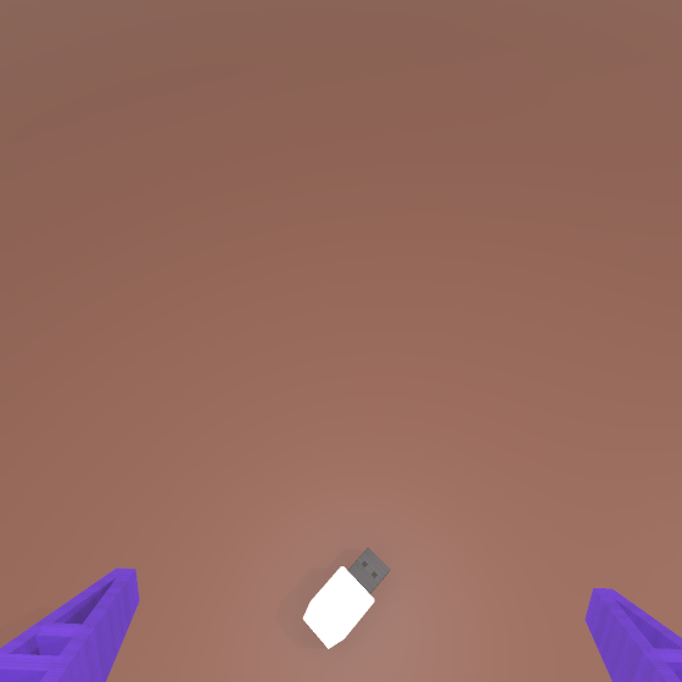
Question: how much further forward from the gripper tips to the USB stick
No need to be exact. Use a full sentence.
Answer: The remaining forward travel before the fingers are even with the USB stick is 6 cm.

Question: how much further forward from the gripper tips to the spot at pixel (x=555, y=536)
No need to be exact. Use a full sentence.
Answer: Depth-wise, along the approach, the spot at pixel (x=555, y=536) lies in front of the fingers by 9 cm.

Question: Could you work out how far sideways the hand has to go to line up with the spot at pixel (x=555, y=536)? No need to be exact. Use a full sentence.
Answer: I need to move sideways to line up with the spot at pixel (x=555, y=536), and the move is 8 cm right.

